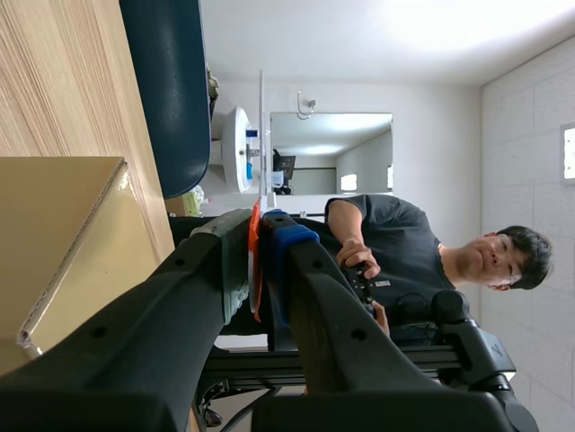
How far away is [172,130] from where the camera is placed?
53.5 cm

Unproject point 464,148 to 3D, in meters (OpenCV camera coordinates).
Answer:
(1.282, -0.486, 2.618)

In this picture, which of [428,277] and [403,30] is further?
[403,30]

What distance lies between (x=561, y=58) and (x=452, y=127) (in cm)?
78.0

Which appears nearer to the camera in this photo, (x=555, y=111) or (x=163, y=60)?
(x=163, y=60)

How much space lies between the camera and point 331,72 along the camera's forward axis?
242.0 cm

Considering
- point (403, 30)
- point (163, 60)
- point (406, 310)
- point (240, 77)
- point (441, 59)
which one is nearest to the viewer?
point (163, 60)

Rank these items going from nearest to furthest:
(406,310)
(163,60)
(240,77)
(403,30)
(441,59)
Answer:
(163,60) → (406,310) → (403,30) → (441,59) → (240,77)

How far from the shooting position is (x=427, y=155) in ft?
8.593

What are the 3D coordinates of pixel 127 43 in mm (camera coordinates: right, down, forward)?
(-202, -207, 423)

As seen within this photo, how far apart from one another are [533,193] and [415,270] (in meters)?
1.548

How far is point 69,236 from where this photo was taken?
0.126 m

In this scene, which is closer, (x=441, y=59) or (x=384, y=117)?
(x=441, y=59)

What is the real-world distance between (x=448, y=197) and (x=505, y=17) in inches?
48.92

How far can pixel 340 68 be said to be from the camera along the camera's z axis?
7.780 feet

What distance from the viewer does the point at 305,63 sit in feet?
7.499

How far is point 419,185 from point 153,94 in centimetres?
241.3

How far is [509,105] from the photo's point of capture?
7.635ft

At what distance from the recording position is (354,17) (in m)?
1.762

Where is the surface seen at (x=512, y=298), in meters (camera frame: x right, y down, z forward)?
(1.448, 0.555, 2.292)

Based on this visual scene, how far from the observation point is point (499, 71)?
7.718 ft

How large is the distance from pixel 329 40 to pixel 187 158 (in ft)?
5.695

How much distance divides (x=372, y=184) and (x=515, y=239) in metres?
1.958
